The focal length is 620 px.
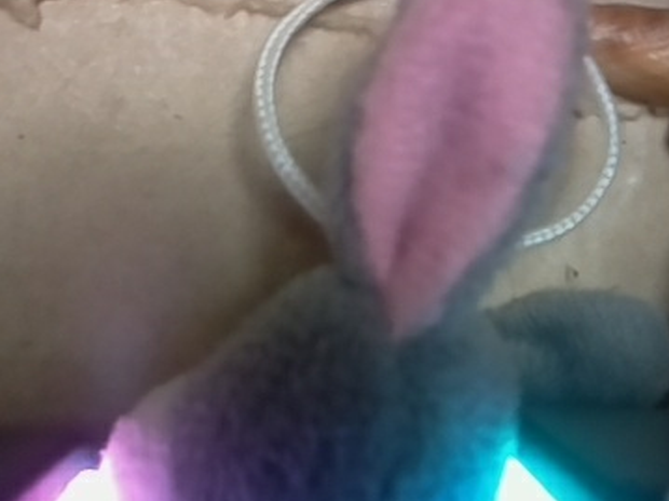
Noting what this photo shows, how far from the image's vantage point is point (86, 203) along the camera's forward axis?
2.61 inches

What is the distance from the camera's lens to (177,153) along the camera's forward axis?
2.69 inches

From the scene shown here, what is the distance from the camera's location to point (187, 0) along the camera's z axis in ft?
0.220

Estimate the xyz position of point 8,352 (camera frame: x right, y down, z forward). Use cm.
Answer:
(-3.7, 1.2, 6.5)

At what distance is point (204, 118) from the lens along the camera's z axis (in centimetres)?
6.8

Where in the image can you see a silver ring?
[282, 131]

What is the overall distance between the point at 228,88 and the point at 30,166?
0.024 metres

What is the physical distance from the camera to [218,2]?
6.8cm

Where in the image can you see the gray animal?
(338, 451)

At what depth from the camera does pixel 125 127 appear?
0.067 metres

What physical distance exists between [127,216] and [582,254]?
5.3cm

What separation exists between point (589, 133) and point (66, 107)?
0.196ft

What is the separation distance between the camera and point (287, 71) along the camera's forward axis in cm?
6.9

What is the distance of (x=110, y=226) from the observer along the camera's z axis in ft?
0.221

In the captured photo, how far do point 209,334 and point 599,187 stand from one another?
49mm

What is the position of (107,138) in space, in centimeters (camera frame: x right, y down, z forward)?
(-2.5, -1.2, 6.6)
